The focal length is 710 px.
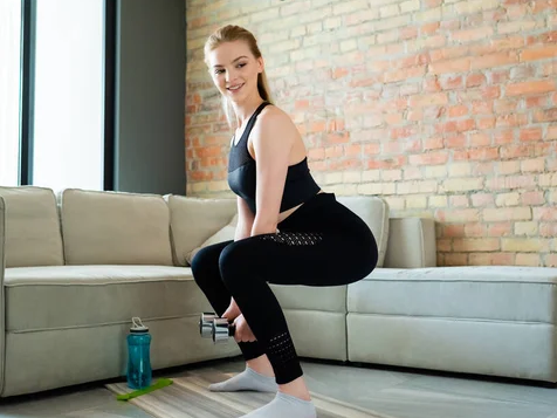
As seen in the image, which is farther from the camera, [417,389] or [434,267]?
[434,267]

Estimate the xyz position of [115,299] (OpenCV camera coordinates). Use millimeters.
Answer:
(-595, 328, 2563)

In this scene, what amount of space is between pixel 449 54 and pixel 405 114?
38 centimetres

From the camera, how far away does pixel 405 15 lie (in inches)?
153

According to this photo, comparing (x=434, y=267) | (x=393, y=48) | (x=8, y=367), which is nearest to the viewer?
(x=8, y=367)

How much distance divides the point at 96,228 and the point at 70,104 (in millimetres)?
1561

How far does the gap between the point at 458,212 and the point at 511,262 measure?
0.37m

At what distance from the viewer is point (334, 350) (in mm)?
3054

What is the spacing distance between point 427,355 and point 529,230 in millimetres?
1026

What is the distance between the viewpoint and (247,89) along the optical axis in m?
2.21

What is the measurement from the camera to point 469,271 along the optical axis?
2819mm

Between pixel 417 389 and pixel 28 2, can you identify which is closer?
pixel 417 389

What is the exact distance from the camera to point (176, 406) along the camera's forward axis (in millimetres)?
2214

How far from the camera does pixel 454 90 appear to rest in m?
3.70

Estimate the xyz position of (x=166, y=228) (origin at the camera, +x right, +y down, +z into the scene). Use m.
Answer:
(-0.57, 0.10, 3.62)

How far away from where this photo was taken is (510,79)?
3.54m

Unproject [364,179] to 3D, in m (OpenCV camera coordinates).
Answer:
(0.48, -0.16, 3.99)

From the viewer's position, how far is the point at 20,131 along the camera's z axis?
14.0 feet

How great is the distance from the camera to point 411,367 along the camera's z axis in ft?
9.47

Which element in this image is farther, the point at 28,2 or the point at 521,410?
the point at 28,2

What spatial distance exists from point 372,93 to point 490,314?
5.57 feet

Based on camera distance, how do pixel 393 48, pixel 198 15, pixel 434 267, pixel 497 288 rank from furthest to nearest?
pixel 198 15 > pixel 393 48 > pixel 434 267 > pixel 497 288

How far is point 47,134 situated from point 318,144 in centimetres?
174
